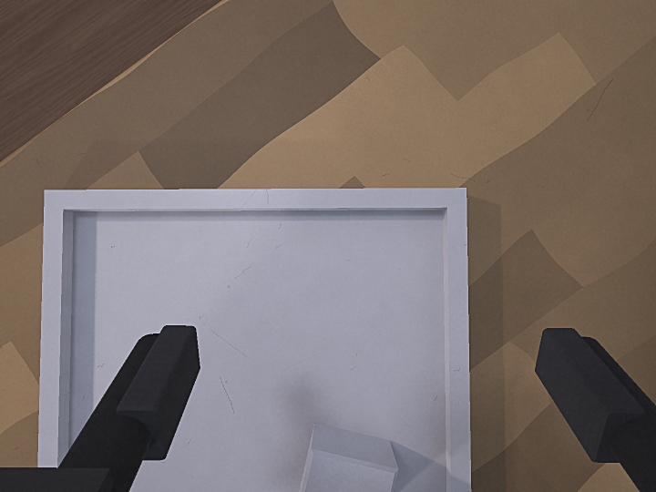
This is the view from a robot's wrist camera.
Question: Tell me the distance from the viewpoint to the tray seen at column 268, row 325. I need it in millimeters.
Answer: 199 mm

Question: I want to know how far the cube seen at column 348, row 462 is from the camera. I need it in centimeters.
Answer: 16.6 cm

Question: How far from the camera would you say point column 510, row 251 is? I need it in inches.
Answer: 7.9 in

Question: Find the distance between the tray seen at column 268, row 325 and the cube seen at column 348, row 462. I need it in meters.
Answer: 0.061 m

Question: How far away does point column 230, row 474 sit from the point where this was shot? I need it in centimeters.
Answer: 19.6 cm

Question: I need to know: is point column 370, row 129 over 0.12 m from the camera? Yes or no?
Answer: yes

